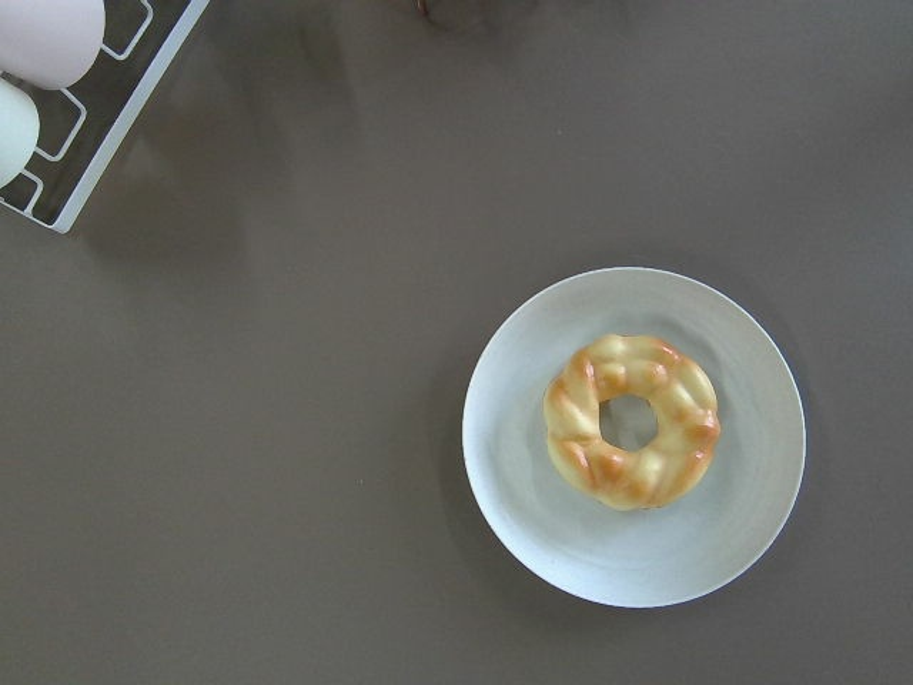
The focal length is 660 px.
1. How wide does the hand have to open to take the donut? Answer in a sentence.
The real-world width of the donut is close to 10.1 centimeters.
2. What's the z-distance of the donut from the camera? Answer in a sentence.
The estimated depth of the donut from the camera is 40.1 centimeters.
